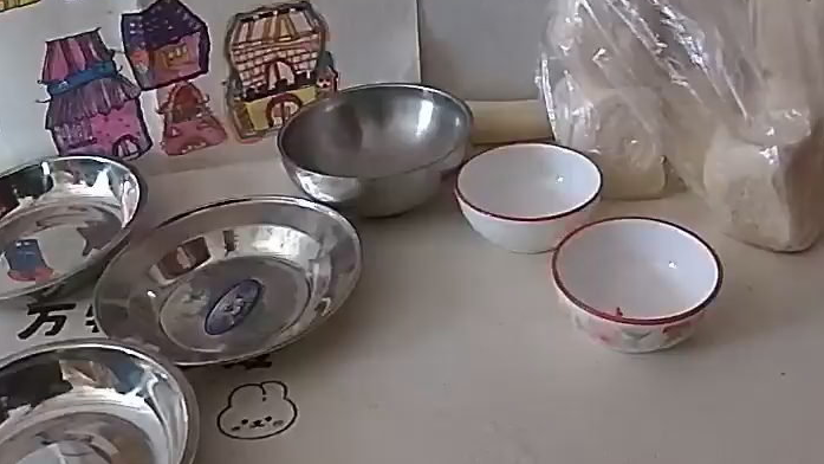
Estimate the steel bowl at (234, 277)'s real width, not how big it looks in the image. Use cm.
15.8

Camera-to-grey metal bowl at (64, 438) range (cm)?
42.6

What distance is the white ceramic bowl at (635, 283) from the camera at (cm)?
46.7

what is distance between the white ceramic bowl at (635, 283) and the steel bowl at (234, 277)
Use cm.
23.8

